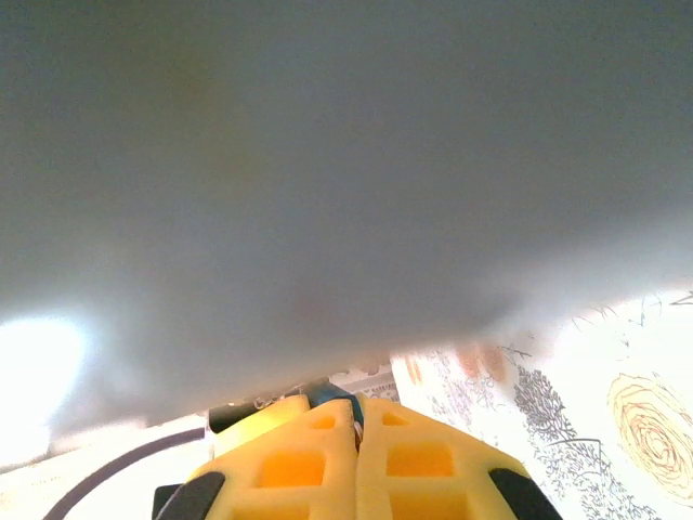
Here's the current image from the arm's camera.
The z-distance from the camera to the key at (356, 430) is 77 mm.
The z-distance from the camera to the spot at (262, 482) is 64 mm.
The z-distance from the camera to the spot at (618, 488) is 140 mm.
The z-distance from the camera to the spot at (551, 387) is 168 mm.
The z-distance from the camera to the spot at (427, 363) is 394 mm.
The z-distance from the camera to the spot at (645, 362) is 113 mm.
